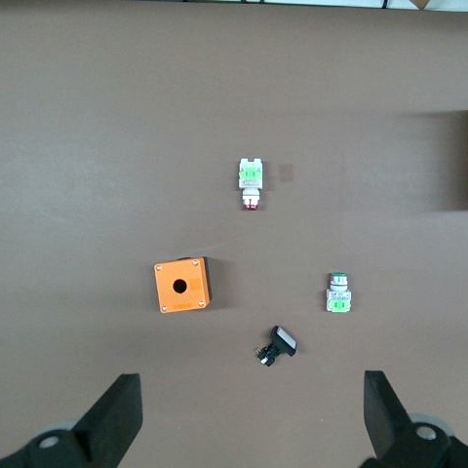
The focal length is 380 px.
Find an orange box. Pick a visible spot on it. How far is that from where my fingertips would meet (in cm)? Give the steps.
Where the fingertips would meet: pixel (255, 380), depth ≈ 16.4 cm
Orange box: pixel (183, 288), depth ≈ 59.1 cm
Forward = object depth - fingertip depth = 59.1 - 16.4 = 42.7 cm
Right of the fingertips ≈ -13.9 cm
Down from the fingertips ≈ 1.6 cm
Straight-line distance = √(forward² + right² + down²) = √(42.7² + (-13.9)² + 1.6²) = 44.9 cm
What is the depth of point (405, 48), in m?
0.639
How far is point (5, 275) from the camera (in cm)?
63.8
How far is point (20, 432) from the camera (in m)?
0.644
